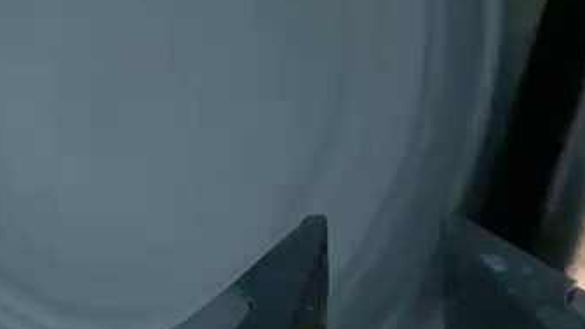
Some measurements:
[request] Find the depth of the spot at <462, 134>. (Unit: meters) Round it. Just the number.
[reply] 0.14
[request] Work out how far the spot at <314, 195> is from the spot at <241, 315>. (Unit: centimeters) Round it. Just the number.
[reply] 9
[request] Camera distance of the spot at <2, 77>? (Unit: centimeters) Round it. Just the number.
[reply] 20
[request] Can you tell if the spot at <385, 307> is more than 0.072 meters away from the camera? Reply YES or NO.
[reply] YES.
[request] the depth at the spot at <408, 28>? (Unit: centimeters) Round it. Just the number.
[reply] 15
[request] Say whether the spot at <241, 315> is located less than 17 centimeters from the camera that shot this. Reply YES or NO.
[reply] YES.
